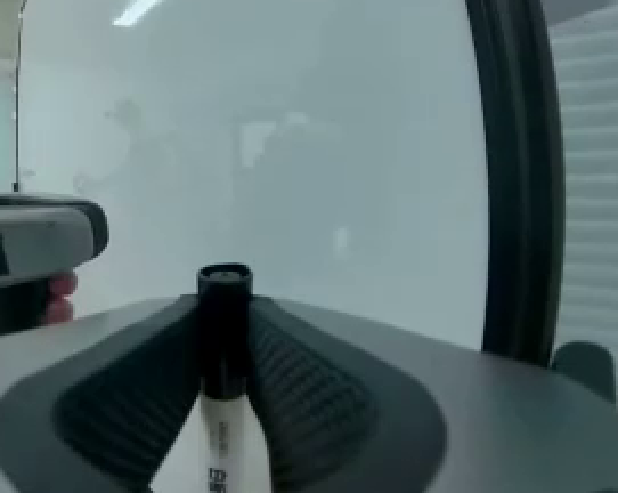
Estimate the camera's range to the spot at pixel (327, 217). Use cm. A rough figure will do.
approx. 16 centimeters

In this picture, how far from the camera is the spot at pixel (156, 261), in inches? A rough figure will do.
approx. 11 inches

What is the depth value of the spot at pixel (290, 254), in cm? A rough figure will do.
approx. 18 centimeters

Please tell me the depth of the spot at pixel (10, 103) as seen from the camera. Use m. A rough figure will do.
approx. 2.89 meters

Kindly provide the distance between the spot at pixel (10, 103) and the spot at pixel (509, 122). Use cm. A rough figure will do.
approx. 482 centimeters

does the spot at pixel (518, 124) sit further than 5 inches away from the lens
no

